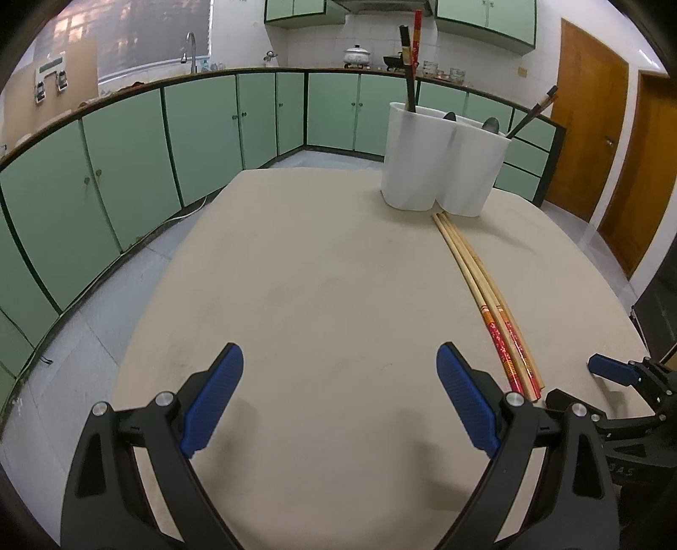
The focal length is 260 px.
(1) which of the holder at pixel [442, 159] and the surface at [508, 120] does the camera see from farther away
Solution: The surface at [508, 120].
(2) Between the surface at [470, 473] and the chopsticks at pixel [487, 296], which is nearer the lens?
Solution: The surface at [470, 473].
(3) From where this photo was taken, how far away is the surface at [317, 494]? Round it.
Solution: 10cm.
